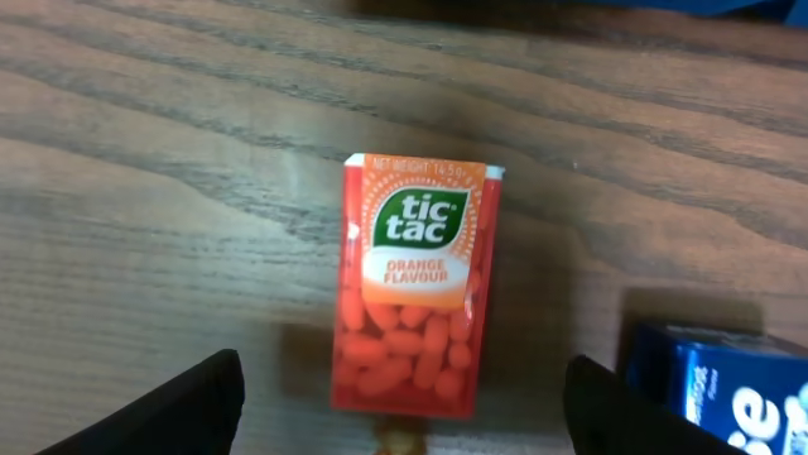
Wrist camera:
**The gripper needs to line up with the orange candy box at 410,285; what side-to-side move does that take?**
3 mm to the right

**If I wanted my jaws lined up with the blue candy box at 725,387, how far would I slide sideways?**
76 mm to the right

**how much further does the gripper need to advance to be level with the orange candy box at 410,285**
12 mm

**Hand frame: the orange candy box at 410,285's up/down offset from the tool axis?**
19 mm up

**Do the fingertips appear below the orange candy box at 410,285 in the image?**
yes

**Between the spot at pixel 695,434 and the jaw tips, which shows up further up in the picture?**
the jaw tips

